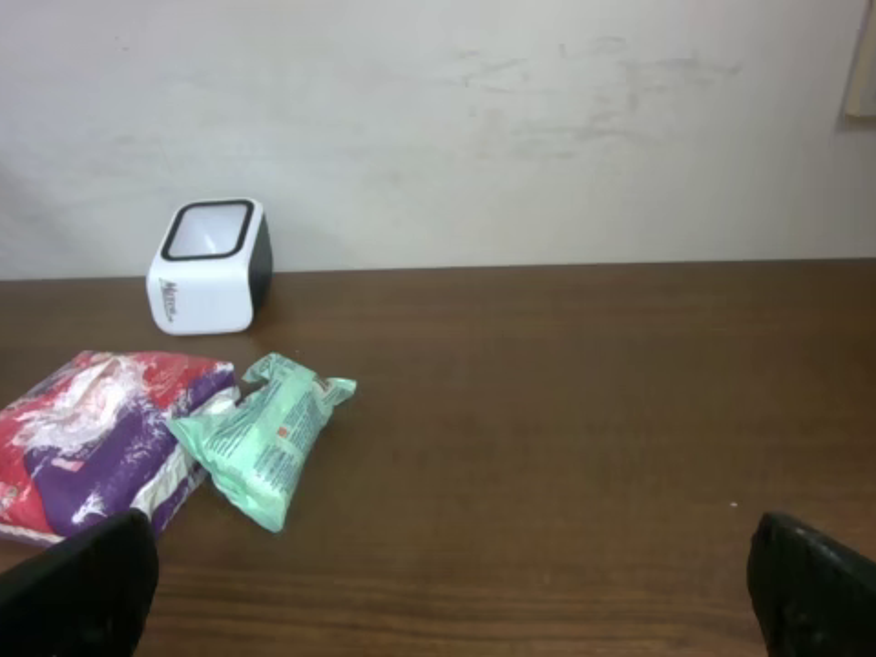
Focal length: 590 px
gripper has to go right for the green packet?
No.

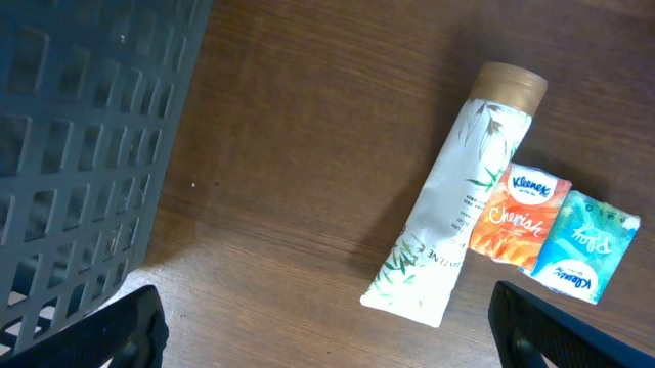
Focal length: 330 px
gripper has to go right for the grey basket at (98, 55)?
No.

